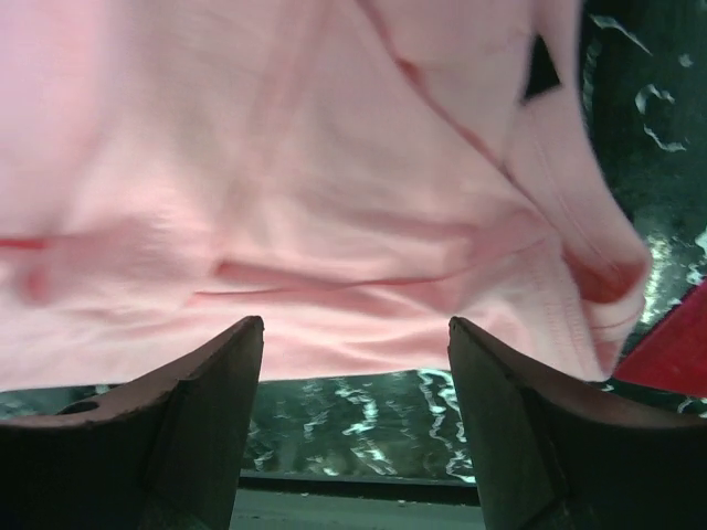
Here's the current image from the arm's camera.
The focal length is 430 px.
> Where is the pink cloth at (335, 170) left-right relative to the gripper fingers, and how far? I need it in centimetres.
left: 0.5 centimetres
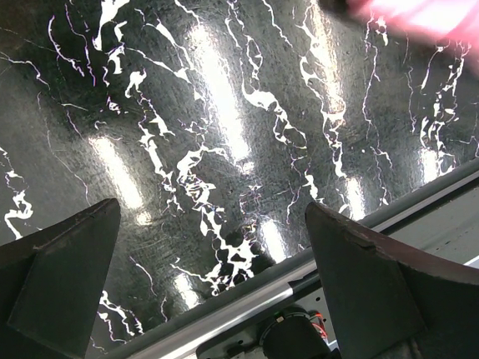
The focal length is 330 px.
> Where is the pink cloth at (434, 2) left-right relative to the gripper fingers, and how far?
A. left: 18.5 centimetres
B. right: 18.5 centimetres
B.
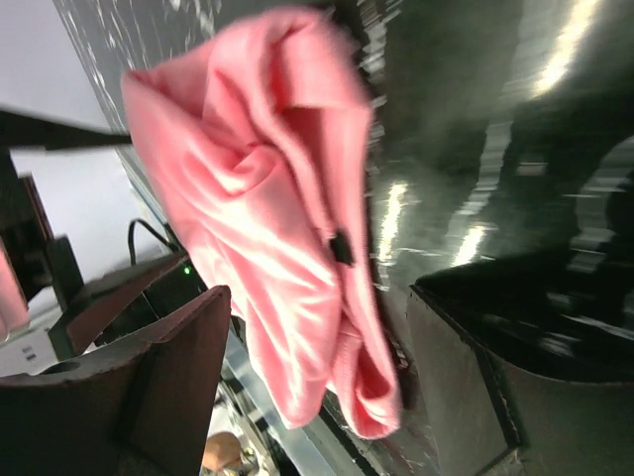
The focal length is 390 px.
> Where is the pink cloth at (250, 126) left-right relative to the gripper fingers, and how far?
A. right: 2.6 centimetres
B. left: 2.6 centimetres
B.
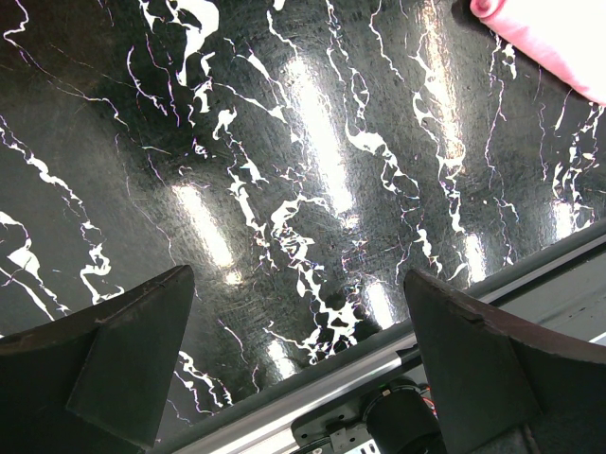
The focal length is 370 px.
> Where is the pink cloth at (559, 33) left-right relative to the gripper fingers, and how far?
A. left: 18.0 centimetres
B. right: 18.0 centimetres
B.
